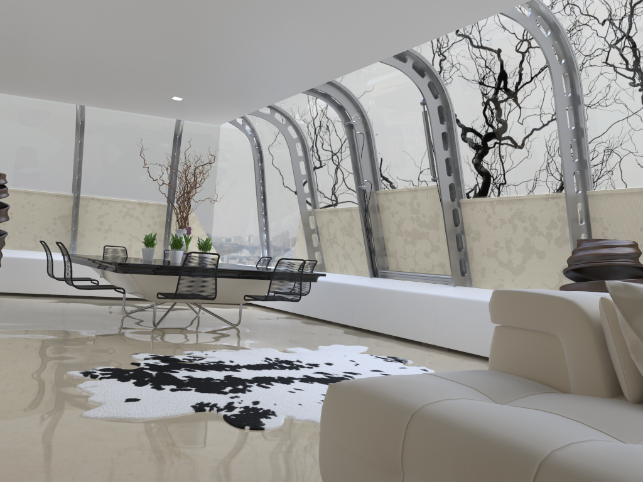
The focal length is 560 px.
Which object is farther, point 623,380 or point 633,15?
point 633,15

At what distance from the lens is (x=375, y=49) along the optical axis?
16.9ft

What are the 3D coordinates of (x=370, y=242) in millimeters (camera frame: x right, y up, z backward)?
(685, -22, -7736)

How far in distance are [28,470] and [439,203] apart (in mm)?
5357

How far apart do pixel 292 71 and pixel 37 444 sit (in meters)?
4.47

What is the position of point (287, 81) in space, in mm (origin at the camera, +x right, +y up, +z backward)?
(-385, 1798, -6267)

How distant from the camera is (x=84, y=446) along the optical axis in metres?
2.52

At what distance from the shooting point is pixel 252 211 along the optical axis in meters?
10.5

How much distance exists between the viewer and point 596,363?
7.15 ft

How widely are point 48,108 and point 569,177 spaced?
7.75 m

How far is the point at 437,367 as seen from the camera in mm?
5188

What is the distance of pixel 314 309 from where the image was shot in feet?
27.5

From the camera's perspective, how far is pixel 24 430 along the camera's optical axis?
2680 millimetres

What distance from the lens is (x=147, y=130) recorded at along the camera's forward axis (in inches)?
372

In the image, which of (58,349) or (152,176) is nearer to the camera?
(58,349)

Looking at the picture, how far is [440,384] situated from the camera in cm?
205

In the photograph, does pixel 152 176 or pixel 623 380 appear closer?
pixel 623 380

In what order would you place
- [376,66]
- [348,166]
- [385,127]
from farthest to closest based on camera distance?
[348,166], [385,127], [376,66]

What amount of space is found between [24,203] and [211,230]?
310cm

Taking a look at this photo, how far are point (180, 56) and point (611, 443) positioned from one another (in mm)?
5350

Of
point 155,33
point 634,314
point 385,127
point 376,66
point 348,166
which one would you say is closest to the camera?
point 634,314

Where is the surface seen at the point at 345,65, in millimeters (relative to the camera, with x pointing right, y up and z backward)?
(238, 1776, -5636)

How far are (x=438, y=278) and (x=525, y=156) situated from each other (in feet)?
6.18
